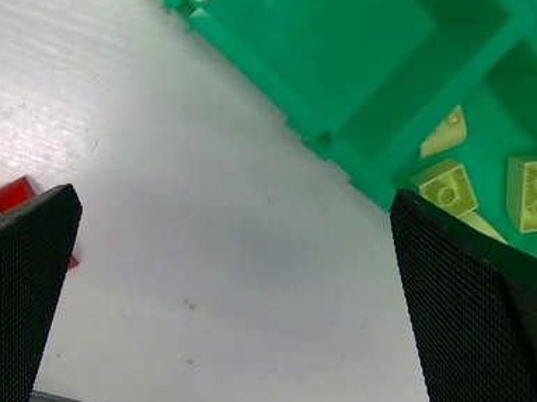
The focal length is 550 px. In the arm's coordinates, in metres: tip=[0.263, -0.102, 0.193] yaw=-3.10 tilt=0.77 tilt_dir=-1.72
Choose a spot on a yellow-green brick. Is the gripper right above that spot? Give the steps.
Yellow-green brick: at (534, 177)
Spot straight below the gripper: (192, 120)
Gap right in the image ~ 0.218 m
Gap up in the image ~ -0.037 m
Image right, in the arm's axes = (cos(yaw), sin(yaw)) = (cos(-3.10), sin(-3.10)) = (-0.999, -0.042)
Image up, in the arm's axes = (-sin(yaw), cos(yaw)) = (0.042, -0.999)
Move = gap right * image right + gap up * image up = 0.218 * (-0.999, -0.042) + (-0.037) * (0.042, -0.999) = (-0.219, 0.028) m
New position = tip + move = (0.263, -0.102) + (-0.219, 0.028) = (0.044, -0.074) m
Length of the move = sqrt((-0.219)**2 + 0.028**2) = 0.221 m
Lined up (within 0.02 m)? 0.221 >= 0.02, so no
